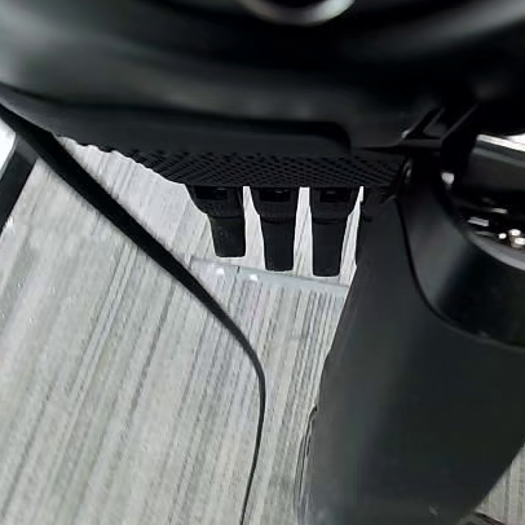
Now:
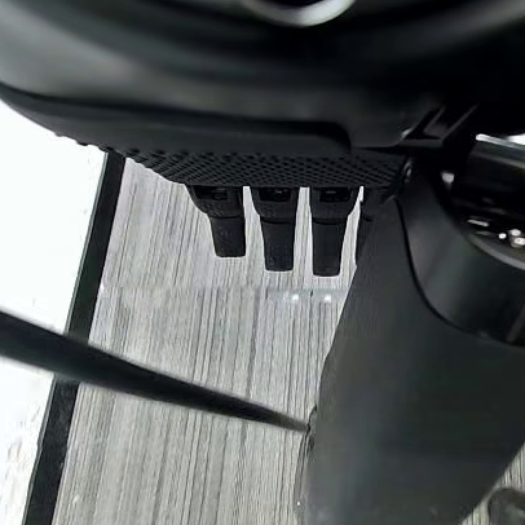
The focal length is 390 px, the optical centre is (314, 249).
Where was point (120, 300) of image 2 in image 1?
[27, 240]
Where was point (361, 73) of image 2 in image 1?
on the gripper
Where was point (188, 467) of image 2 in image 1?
[64, 430]
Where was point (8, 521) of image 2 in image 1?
out of view
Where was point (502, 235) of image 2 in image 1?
on the gripper
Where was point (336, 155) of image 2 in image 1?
on the gripper
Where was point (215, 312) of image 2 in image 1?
[131, 268]
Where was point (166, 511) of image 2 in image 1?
[29, 474]
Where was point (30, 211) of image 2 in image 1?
out of view
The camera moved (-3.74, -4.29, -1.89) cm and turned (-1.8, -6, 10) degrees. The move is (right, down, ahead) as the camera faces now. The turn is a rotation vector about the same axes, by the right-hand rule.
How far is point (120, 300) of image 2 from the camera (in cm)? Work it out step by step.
In image 1: (27, 240)
Lens distortion: small
Without the rotation = (27, 240) rotated by (1.8, 6, -10) degrees = (87, 272)
Shift in x = 87 - 120 = -33 px
Pixels from centre = 87 - 314 = -227 px
Depth = (focal length · move right - pixels from centre · move ahead) / shift = (390 · (-3.74) - (-227) · (-1.89)) / (-33) = (-1458.6 - 429.03) / (-33) = -1887.63 / (-33) = 57.2 cm
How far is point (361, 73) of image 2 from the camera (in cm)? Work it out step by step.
In image 1: it moves with the camera, so can't triangulate
Estimated depth ≈ 5.2 cm
